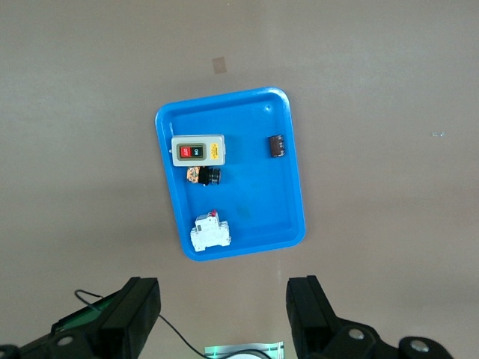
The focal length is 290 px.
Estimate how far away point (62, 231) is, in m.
0.632
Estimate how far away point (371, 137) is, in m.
0.605
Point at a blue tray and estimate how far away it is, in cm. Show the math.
Pixel: (257, 197)
Edges: (219, 95), (245, 253)
Apparent size = √((245 - 219)² + (253 - 95)²) = 160 px
Real size ≈ 33.1 cm
Distance from the camera = focal length × real size / apparent size = 290 × 33.1 / 160 = 60.0 cm
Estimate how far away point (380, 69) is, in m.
0.578
